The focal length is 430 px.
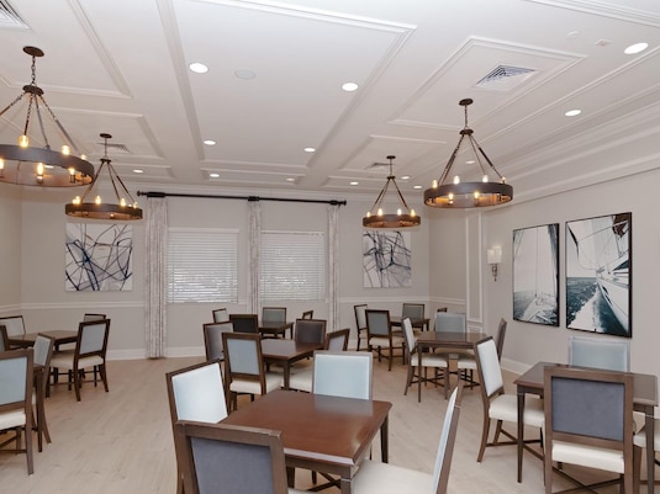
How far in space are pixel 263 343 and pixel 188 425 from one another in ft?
11.2

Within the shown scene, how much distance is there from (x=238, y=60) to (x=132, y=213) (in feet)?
10.4

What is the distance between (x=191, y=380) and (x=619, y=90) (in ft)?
14.2

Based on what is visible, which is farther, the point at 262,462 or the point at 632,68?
the point at 632,68

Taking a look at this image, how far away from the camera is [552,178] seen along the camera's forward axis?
5.73 metres

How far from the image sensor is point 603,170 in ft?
16.1

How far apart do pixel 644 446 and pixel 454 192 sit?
7.69 ft

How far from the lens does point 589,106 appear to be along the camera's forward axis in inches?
168

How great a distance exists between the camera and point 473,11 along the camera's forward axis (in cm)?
277

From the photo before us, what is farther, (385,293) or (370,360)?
(385,293)

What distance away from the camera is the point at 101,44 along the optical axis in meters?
3.17

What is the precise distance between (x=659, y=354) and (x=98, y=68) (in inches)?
228

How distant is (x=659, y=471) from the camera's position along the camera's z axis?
3160 mm

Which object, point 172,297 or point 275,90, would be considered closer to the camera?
point 275,90

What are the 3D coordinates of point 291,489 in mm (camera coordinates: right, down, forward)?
(-184, 1172, 2023)

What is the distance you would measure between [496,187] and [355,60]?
1.68 metres

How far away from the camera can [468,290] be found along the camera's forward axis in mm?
7636

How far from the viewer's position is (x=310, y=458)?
1.87 m

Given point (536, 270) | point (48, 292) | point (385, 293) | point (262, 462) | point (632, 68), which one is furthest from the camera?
point (385, 293)

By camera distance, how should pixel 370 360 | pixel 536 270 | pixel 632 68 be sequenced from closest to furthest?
pixel 370 360
pixel 632 68
pixel 536 270

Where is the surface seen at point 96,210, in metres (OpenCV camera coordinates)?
(-2.92, -0.46, 5.45)

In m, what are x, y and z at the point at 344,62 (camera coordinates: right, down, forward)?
(0.12, -1.45, 3.43)

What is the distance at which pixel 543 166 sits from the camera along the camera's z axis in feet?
19.2
